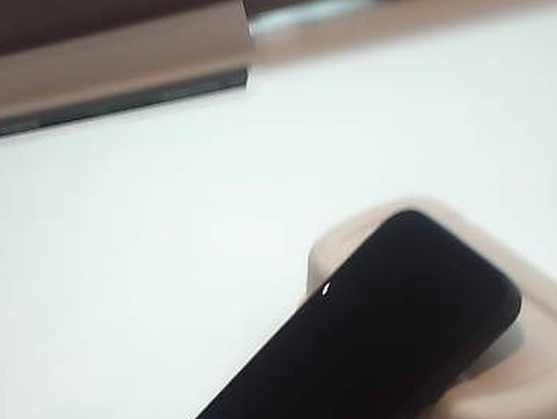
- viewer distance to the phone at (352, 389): 28.1 cm
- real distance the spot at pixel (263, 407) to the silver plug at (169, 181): not found
